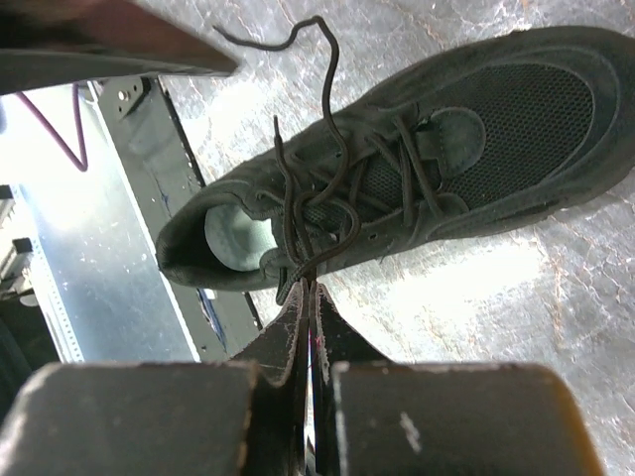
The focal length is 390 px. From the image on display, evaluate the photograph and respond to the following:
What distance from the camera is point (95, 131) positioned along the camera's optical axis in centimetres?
48.7

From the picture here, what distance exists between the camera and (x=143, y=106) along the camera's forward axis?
1.365 ft

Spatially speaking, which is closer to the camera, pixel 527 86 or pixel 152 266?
pixel 527 86

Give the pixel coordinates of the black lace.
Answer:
[319,224]

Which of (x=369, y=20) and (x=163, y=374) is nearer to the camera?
(x=163, y=374)

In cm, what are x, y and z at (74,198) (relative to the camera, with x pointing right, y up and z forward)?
(-35.0, 5.8, 55.9)

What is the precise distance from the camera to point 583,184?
159mm

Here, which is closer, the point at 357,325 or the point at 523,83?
the point at 523,83

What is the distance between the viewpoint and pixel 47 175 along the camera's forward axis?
60.3 centimetres

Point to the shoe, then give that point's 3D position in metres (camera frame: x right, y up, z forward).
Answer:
(416, 159), at (0.044, 0.035, 0.169)

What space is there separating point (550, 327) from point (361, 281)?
0.127 m

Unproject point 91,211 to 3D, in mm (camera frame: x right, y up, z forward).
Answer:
(-311, 38, 535)

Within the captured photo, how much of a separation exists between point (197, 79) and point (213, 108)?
0.111ft

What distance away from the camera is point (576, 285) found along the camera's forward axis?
21.2cm

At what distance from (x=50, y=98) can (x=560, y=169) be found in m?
0.634

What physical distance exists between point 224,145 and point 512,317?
273mm

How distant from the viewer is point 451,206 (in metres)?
0.171

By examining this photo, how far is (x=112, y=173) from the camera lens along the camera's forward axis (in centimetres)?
48.2

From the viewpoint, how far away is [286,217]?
181mm
